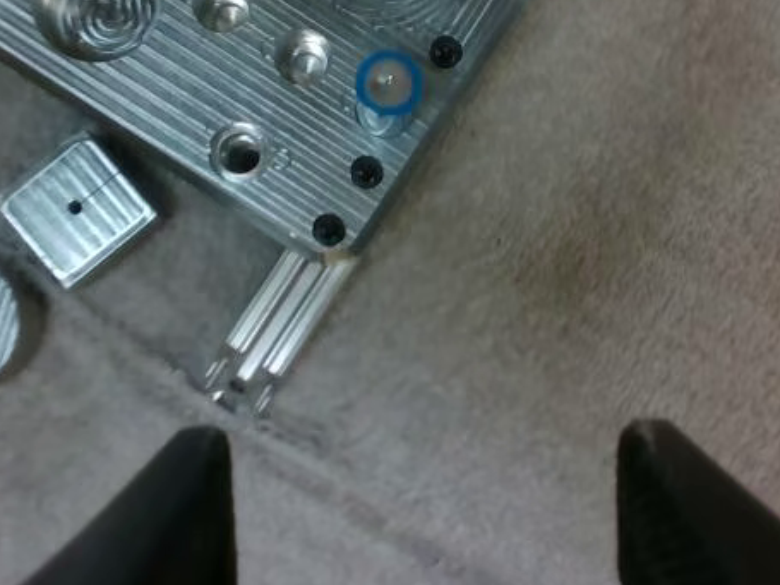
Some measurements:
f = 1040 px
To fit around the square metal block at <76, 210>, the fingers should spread 3.9 cm.
